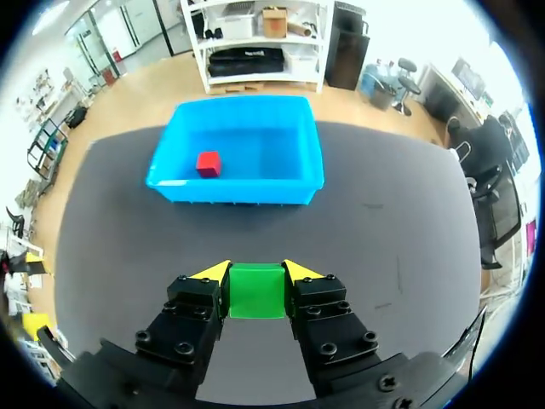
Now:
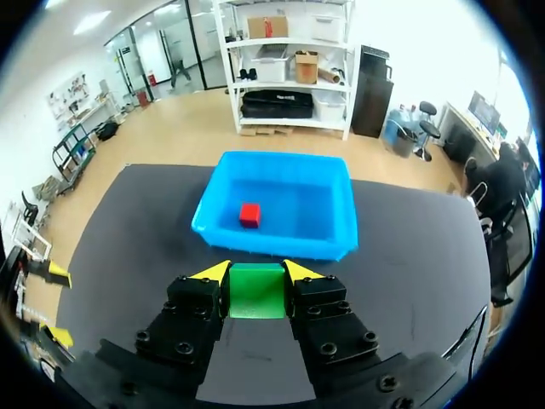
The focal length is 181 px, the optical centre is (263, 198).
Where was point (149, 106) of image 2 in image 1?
[115, 82]
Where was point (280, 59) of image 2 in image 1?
[246, 15]
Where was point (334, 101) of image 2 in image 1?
[306, 54]
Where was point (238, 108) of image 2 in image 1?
[206, 69]
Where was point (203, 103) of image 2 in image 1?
[170, 70]
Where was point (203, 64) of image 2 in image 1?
[167, 31]
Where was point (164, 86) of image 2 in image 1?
[130, 60]
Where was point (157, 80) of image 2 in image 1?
[121, 56]
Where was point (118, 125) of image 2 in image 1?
[87, 109]
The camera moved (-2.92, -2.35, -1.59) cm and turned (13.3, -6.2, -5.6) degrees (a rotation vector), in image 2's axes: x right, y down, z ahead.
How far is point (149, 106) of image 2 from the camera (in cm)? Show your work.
Match in image 1: (115, 82)
Lens distortion: too large to triangulate
Estimated depth ~ 303.3 cm
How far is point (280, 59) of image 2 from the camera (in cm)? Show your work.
Match in image 1: (246, 15)
Lens distortion: too large to triangulate
Estimated depth ~ 109.5 cm
